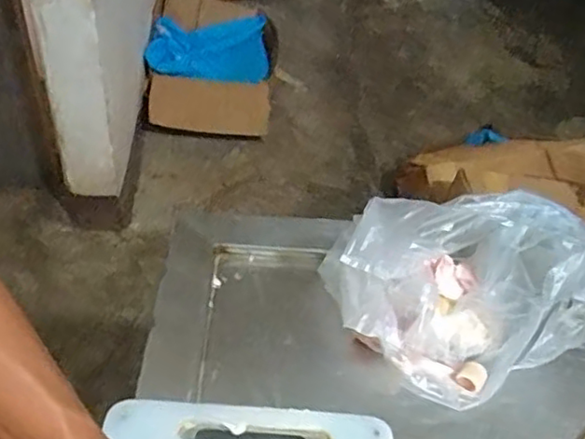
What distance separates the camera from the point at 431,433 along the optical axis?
22.54 inches

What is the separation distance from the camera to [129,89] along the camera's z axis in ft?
6.367

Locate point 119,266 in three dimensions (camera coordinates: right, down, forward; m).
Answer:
(-0.466, 0.126, 1.738)

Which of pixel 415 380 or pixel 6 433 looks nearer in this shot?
pixel 6 433

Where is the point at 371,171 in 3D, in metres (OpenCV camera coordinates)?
(0.256, -0.153, 2.045)

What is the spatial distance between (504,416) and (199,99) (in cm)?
191.9

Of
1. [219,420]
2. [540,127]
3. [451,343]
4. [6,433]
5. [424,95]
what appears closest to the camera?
[6,433]

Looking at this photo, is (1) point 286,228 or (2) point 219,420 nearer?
(2) point 219,420

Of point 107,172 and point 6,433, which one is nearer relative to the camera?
point 6,433

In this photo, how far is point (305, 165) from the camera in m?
2.105

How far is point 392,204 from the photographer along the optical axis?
567 mm

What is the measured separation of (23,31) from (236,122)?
876 millimetres

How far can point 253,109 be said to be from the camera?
2199 mm

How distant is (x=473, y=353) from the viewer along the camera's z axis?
59.9 cm

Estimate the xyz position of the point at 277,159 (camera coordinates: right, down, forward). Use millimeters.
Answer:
(-49, -198, 2104)

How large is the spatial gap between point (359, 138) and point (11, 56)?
1.124 m

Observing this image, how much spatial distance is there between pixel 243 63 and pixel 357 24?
0.733 metres

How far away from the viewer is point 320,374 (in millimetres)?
621

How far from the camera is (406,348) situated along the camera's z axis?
58.5 centimetres

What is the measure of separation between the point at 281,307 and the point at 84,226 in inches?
49.94

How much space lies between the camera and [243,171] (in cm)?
205.7

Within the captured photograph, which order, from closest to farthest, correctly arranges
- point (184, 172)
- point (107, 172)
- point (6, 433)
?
point (6, 433)
point (107, 172)
point (184, 172)

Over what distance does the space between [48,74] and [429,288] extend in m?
1.229
